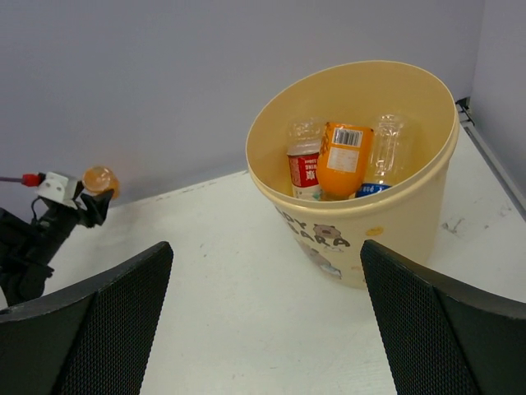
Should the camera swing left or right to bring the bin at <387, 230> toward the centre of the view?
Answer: Right.
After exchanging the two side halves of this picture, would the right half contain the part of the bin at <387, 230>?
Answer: No.
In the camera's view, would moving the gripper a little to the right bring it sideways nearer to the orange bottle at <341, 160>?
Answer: Yes.
